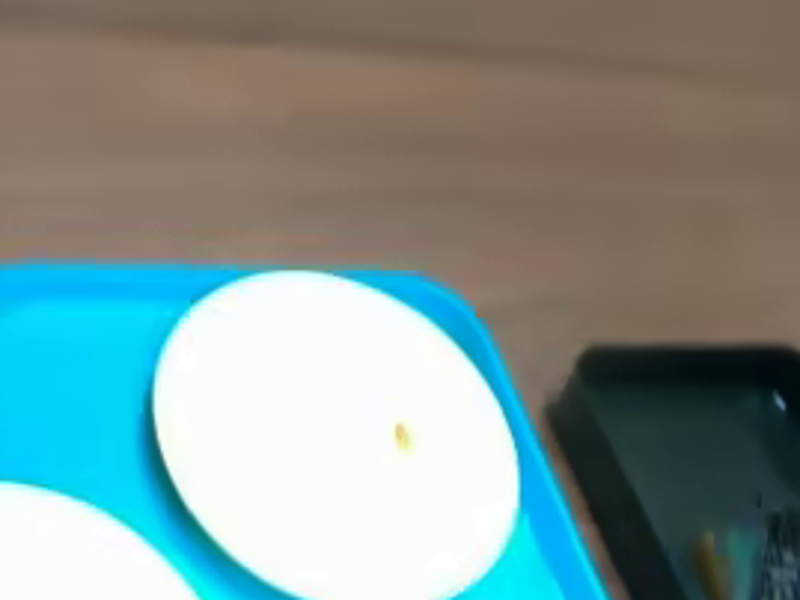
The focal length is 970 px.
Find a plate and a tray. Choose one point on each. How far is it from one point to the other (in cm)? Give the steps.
Plate: pixel (328, 414), depth ≈ 49.8 cm
Tray: pixel (52, 337), depth ≈ 48.4 cm
Offset in the image plane ≈ 14.5 cm
Depth offset = 49.8 - 48.4 = 1.4 cm
Straight-line distance = √(offset in the image plane² + depth offset²) = √(14.5² + 1.4²) = 14.6 cm
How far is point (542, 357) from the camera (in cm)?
58.4
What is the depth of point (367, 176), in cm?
65.9
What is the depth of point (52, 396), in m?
0.461
